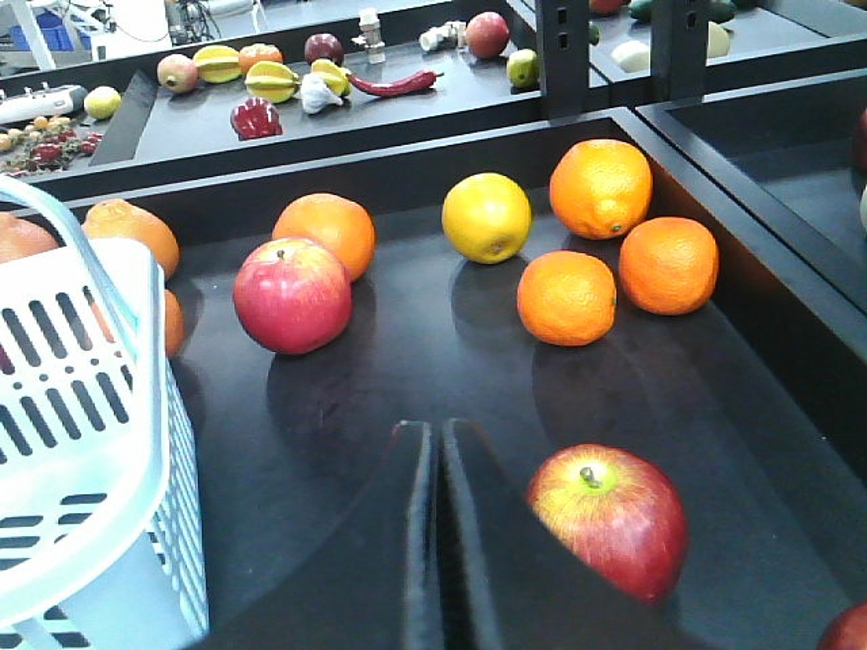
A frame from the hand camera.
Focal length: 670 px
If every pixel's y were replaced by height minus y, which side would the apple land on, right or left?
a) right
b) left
a)
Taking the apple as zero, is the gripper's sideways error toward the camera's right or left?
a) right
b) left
b)
